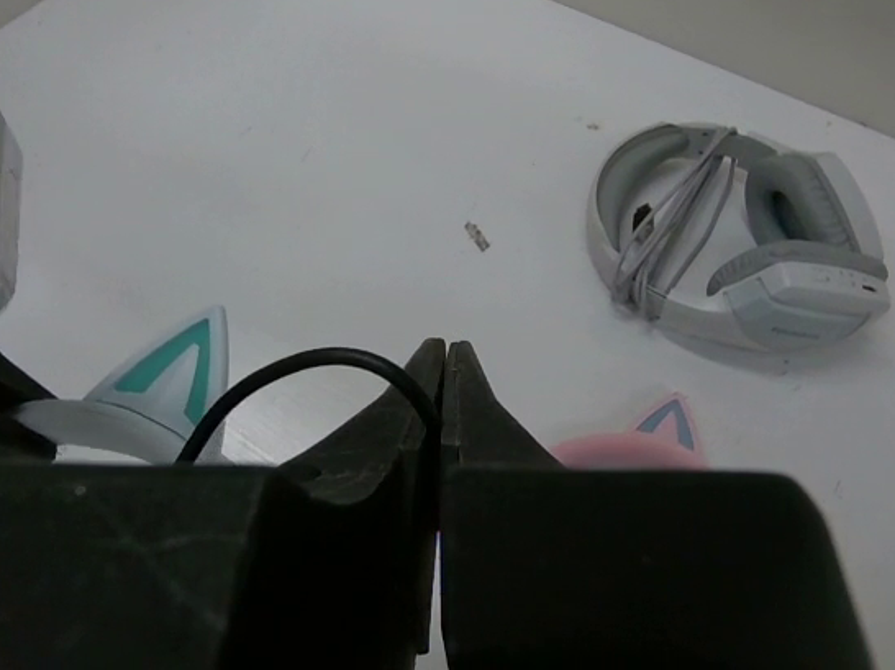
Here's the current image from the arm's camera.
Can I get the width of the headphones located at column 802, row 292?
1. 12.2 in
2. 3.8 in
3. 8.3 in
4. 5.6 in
3
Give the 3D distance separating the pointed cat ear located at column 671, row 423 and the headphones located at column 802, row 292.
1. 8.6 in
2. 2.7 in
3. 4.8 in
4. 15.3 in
3
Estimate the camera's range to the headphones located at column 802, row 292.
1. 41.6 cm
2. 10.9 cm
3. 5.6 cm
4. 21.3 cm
1
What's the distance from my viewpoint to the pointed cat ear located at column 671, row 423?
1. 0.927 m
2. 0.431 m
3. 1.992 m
2
